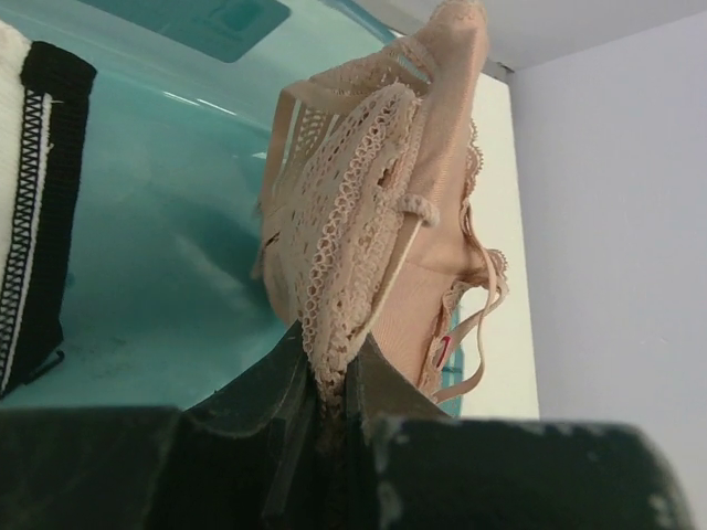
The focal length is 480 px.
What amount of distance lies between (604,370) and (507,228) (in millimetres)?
225

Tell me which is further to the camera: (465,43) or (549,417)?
(549,417)

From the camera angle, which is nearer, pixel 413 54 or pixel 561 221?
pixel 413 54

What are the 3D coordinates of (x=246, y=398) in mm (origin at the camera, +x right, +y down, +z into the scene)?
(-18, 23, 82)

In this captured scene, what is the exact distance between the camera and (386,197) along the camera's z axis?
0.112 meters

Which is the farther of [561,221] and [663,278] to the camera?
[561,221]

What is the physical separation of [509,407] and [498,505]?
0.553 meters

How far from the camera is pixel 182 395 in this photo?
230mm

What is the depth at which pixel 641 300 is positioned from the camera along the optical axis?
0.561m

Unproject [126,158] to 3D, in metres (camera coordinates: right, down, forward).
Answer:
(-0.102, -0.048, 0.213)

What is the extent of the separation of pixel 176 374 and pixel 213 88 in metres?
0.144

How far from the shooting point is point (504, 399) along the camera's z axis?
0.522m

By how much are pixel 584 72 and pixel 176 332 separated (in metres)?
0.569

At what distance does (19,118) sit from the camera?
0.144 meters

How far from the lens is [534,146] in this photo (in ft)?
2.040

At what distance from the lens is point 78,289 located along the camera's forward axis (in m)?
0.195

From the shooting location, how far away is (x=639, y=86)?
54.3cm

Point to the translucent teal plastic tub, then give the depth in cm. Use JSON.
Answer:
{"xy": [172, 222], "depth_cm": 23.0}

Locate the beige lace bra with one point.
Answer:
[372,222]
